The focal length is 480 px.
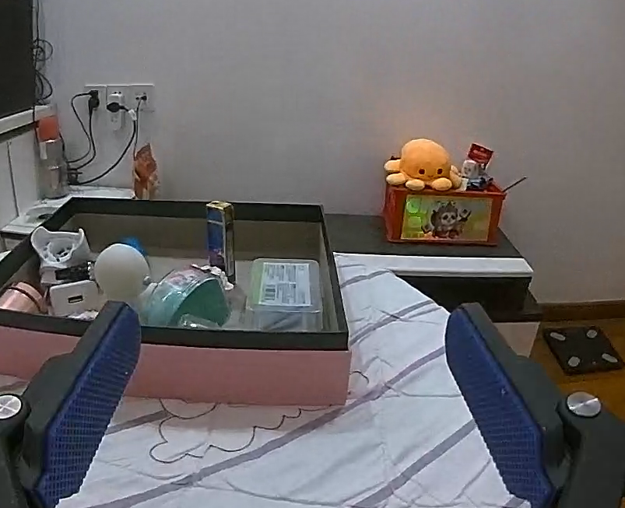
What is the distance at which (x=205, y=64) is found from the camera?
4.374 ft

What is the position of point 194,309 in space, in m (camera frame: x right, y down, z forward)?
(-0.085, 0.041, 0.340)

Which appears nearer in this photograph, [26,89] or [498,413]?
[498,413]

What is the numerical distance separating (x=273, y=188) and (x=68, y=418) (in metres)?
1.430

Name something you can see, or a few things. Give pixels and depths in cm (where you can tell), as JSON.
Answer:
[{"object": "plush octopus", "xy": [422, 162], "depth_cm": 124.1}, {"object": "clear plastic case", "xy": [288, 287]}, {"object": "upright blue carton", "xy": [219, 240], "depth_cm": 41.8}, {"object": "low dark cabinet", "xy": [455, 268], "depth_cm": 119.6}, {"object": "black scale", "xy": [584, 349], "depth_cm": 146.5}, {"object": "orange toy box", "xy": [444, 217], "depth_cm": 128.9}]

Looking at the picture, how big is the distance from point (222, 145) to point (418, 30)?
693 millimetres

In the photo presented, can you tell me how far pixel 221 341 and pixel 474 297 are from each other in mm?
1057

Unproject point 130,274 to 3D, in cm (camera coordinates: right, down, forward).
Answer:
(-13.7, 1.8, 34.7)

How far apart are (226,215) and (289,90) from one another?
3.455ft

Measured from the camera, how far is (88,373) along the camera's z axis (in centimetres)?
8.5

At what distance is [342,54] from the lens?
1317 mm

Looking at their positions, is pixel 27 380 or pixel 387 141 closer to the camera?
pixel 27 380

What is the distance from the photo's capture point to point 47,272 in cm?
38.6

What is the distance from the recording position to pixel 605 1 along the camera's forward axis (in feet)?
3.933

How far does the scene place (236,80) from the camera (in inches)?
53.22

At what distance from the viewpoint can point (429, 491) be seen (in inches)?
9.64

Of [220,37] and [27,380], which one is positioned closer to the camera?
[27,380]

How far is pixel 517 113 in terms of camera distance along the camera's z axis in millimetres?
1374
